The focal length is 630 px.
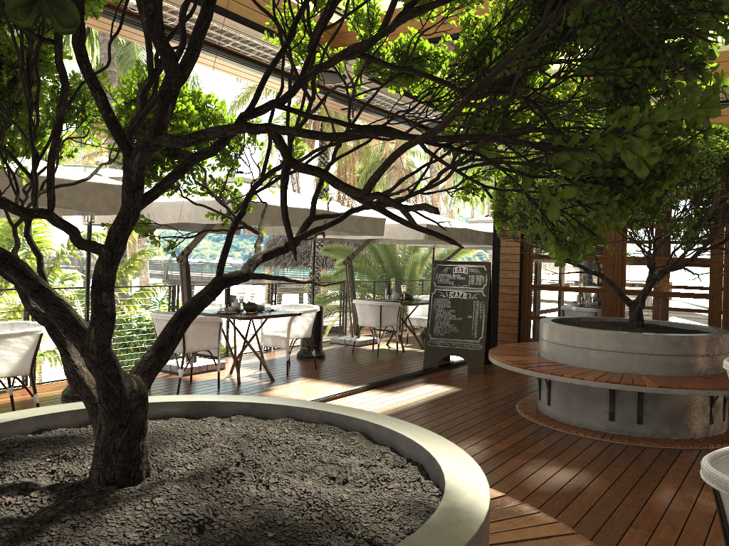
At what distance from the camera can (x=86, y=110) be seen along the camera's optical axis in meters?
2.56

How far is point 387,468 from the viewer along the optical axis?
1762 millimetres

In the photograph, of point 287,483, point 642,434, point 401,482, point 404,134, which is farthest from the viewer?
point 642,434

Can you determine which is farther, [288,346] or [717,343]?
[288,346]

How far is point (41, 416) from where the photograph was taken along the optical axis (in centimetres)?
205

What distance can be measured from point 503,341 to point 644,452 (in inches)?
184

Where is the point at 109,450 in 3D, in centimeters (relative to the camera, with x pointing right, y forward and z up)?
(-59, 145, -44)

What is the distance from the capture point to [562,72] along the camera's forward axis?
182 centimetres

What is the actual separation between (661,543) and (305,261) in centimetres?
2255

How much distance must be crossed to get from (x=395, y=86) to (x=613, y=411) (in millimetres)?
3853

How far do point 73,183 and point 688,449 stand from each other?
472cm

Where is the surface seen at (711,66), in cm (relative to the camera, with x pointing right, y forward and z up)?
(77, 139, 43)

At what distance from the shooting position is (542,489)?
3880 mm

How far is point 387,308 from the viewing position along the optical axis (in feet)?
29.7

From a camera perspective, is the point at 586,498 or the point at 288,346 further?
the point at 288,346

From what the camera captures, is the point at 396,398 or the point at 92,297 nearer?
the point at 92,297

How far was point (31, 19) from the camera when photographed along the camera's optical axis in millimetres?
411

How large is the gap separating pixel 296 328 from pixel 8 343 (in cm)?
332

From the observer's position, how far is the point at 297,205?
6230 millimetres

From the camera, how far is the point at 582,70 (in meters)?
1.48

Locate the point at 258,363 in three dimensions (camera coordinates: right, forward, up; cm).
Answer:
(-136, 809, -132)

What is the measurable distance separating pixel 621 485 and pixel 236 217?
3321 mm

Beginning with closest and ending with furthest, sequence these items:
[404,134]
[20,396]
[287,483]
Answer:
1. [404,134]
2. [287,483]
3. [20,396]
